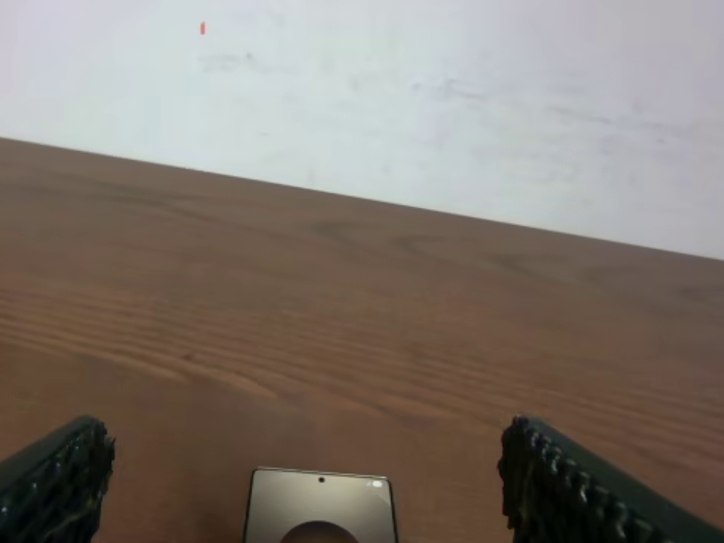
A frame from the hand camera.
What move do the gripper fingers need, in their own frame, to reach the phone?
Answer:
0.1 cm to the right / 14.3 cm down / 9.9 cm forward
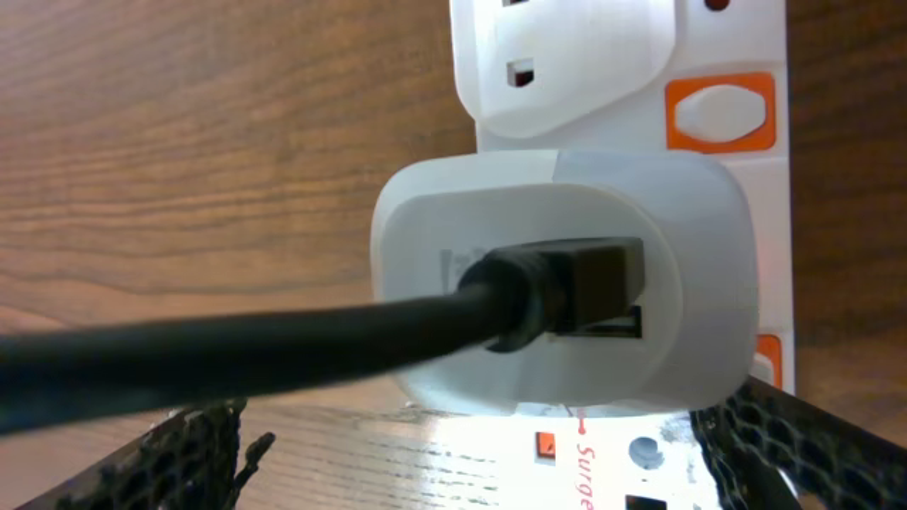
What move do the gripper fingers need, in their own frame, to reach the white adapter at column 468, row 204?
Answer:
0.4 cm to the right / 4.5 cm up / 0.6 cm forward
